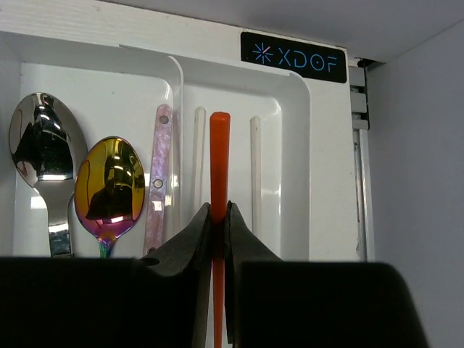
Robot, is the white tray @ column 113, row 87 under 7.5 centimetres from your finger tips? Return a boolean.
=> False
